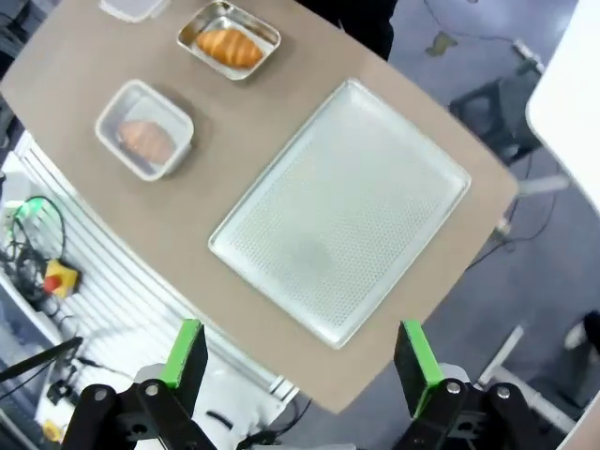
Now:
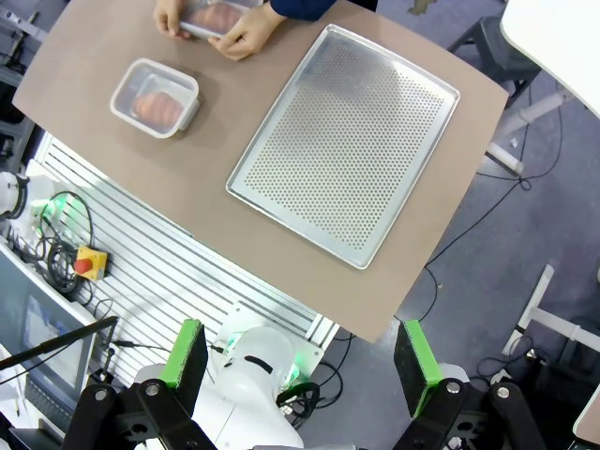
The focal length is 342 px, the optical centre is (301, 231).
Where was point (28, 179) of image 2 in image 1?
[4, 177]
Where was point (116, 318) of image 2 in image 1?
[81, 338]
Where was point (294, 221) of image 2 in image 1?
[275, 290]
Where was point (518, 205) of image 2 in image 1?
[499, 265]
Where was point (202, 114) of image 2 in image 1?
[193, 155]
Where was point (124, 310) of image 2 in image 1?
[89, 330]
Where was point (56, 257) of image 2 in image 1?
[26, 261]
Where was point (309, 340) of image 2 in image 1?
[272, 393]
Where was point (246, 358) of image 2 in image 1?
[207, 413]
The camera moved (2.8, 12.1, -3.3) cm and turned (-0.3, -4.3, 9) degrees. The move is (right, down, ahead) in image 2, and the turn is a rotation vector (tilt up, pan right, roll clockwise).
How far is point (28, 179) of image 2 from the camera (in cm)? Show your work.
Match in image 1: (4, 177)
Lens distortion: too large to triangulate
Depth ≈ 72.4 cm
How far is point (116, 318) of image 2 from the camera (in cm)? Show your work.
Match in image 1: (81, 338)
Lens distortion: too large to triangulate
Depth ≈ 74.7 cm
